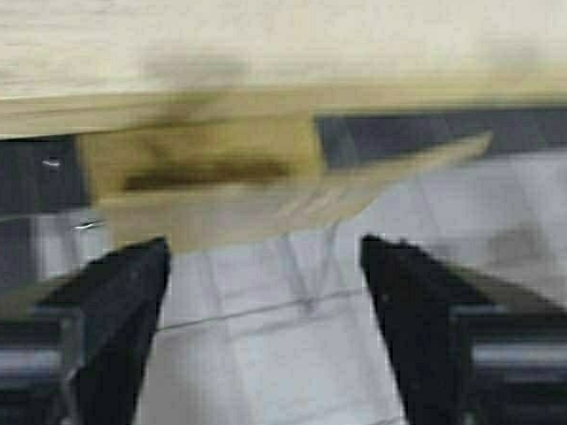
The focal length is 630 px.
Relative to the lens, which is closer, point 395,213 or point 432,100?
point 432,100

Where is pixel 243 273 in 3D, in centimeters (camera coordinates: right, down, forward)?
(-8.2, 12.6, 128.6)

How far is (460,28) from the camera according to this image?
29.65 inches

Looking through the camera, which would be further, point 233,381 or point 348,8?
point 233,381

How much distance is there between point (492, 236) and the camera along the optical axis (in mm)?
1457

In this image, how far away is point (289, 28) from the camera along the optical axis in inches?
27.39

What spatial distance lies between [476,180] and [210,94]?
101.6 centimetres

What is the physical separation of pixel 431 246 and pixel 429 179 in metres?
0.17

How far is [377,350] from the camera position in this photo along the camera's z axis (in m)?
1.29

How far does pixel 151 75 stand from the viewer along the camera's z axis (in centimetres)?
62.5

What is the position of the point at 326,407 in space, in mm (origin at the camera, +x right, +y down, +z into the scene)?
(84, 381, 1225)

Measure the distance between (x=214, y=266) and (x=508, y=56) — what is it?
0.73 metres

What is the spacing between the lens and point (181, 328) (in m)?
1.22

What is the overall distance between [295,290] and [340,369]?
183mm

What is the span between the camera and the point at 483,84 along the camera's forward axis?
73.0 centimetres

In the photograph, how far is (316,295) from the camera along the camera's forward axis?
1301mm

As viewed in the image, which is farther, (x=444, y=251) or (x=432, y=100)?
(x=444, y=251)

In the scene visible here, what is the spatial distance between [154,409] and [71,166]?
509mm

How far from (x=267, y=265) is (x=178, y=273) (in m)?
0.18

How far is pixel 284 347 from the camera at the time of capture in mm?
1249

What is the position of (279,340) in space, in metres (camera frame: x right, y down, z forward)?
(-0.008, 0.256, 1.252)
